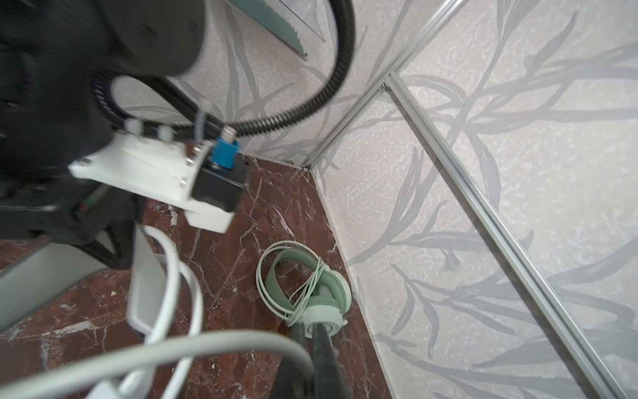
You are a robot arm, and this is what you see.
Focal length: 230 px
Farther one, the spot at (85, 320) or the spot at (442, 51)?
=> The spot at (442, 51).
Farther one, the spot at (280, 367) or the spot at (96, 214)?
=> The spot at (96, 214).
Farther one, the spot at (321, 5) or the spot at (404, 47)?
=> The spot at (404, 47).
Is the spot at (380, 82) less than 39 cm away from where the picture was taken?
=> No.
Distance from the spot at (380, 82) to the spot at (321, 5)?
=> Approximately 27.7 cm.
